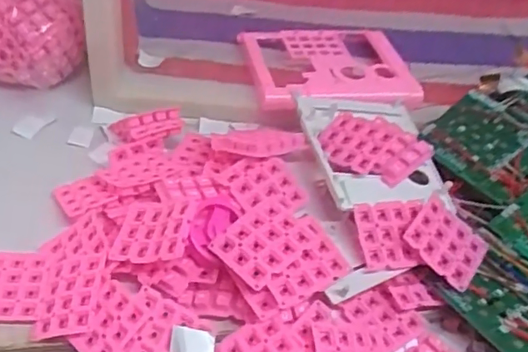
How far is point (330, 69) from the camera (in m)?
0.548
